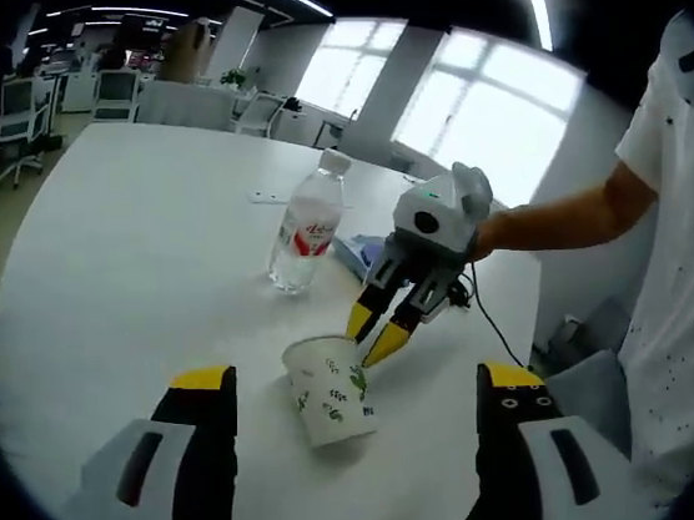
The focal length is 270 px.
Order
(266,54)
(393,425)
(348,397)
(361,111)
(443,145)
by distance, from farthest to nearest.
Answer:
(266,54)
(361,111)
(443,145)
(393,425)
(348,397)

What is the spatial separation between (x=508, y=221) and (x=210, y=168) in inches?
23.85

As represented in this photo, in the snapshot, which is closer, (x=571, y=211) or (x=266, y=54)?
(x=571, y=211)

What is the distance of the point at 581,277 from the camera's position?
1698mm

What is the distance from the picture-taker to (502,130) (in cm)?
205.7

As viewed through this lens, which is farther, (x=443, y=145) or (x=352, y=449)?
(x=443, y=145)

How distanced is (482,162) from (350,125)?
187.9 centimetres

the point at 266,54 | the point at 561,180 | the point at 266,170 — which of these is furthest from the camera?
the point at 266,54

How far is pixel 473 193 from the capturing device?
20.2 cm

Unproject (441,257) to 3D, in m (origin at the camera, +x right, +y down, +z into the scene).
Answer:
(0.093, -0.002, 0.248)

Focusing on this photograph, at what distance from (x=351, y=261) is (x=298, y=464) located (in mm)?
313

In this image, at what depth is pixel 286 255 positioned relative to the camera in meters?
0.29

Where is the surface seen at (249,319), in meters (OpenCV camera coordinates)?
(-0.105, 0.064, 0.261)

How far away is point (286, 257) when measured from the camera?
0.953 ft

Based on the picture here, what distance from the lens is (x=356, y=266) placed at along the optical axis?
41.7cm

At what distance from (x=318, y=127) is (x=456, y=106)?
203.3 cm

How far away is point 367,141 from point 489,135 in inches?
53.04

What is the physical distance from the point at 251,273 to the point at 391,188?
0.93 meters

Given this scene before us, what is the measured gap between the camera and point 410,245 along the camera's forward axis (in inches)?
10.22

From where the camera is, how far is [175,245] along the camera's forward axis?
29.4 centimetres

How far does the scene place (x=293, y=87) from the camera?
13.118ft

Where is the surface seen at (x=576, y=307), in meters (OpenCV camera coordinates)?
(2.154, 0.472, 1.744)
